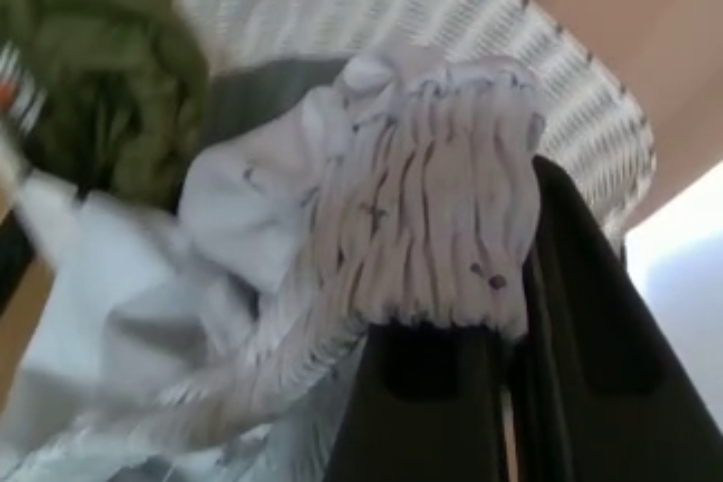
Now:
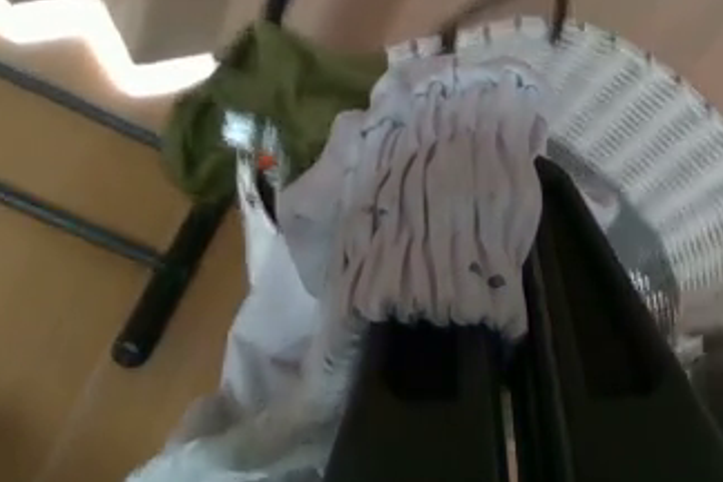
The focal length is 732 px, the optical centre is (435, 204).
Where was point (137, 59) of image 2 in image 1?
out of view
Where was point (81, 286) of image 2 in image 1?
out of view
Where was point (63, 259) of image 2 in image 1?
out of view
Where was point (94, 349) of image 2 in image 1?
out of view
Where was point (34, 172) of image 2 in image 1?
out of view
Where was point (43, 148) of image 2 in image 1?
out of view
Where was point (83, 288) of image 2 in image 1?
out of view
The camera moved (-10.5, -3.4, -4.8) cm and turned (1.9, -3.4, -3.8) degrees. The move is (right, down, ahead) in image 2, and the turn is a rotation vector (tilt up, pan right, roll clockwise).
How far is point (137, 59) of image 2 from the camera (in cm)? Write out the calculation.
Same point in image 1: out of view, so can't triangulate
Depth by eye ≈ 95.9 cm
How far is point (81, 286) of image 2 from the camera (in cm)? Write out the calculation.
Same point in image 1: out of view, so can't triangulate
Depth by eye ≈ 78.6 cm
